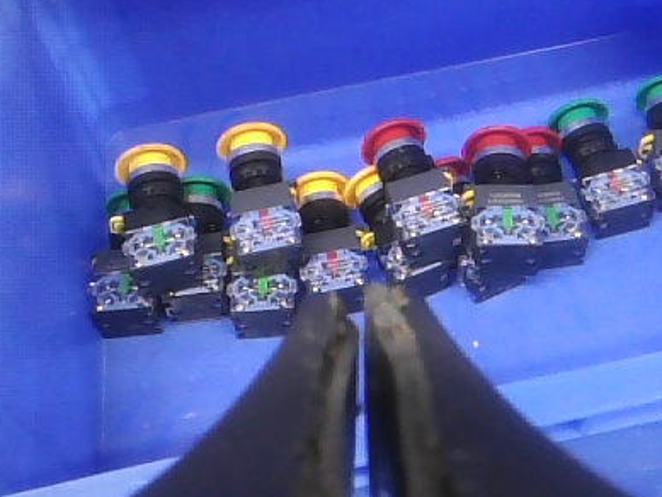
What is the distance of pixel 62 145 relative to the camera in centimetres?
45.9

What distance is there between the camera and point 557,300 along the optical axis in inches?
17.79

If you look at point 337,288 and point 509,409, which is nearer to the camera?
point 509,409

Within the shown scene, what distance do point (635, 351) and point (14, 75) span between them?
339 mm

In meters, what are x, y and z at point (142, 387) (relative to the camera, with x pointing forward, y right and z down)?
(0.453, -0.099, 0.072)

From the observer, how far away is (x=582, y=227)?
1.459 ft

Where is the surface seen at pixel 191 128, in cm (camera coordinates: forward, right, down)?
(55.2, -9.3, -8.0)

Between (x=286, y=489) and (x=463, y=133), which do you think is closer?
(x=286, y=489)

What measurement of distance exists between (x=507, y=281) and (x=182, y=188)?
0.609ft

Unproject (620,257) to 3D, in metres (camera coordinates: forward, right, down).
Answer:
(0.460, 0.159, 0.005)

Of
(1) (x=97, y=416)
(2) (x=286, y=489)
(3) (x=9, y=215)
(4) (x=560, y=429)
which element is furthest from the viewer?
(1) (x=97, y=416)

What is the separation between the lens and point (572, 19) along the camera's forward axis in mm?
540

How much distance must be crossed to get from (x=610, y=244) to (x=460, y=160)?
0.315 feet

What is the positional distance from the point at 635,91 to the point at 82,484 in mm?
417

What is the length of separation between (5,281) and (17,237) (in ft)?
0.093

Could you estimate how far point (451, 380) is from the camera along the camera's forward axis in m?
0.096

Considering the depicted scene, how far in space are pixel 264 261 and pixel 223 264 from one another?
3.2 cm

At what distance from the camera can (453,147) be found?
1.702 feet

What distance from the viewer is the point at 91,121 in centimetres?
52.2

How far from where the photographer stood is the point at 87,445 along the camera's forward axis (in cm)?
42.0

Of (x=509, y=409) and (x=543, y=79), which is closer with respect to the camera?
(x=509, y=409)

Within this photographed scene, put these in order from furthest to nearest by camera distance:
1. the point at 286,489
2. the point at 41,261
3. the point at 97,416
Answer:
the point at 97,416 → the point at 41,261 → the point at 286,489

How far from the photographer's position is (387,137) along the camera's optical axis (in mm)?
458
